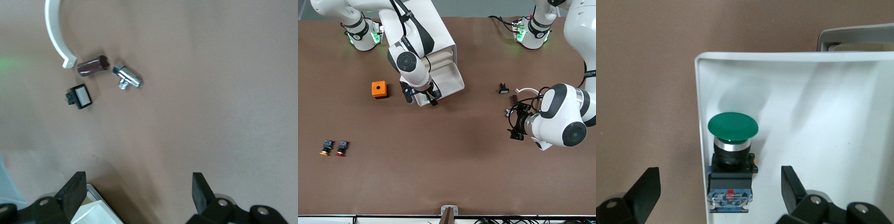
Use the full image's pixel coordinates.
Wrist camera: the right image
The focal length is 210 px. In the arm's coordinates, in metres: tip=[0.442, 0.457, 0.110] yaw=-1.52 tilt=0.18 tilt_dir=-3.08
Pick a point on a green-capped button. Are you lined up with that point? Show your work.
Green-capped button: pixel (731, 160)
Spot straight below the gripper: (720, 170)
Gap right in the picture ~ 0.009 m
Gap up in the picture ~ 0.012 m
Picture right, in the arm's axes = (cos(yaw), sin(yaw)) = (cos(-1.52), sin(-1.52)) = (0.051, -0.999)
Picture up, in the arm's axes = (-sin(yaw), cos(yaw)) = (0.999, 0.051)
Move = gap right * picture right + gap up * picture up = 0.009 * (0.051, -0.999) + 0.012 * (0.999, 0.051) = (0.012, -0.008) m
Goal = tip + move = (0.442, 0.457) + (0.012, -0.008) = (0.454, 0.449) m
Length of the move = sqrt(0.012**2 + (-0.008)**2) = 0.014 m
Lined up (within 0.02 m)? 0.014 < 0.02, so yes
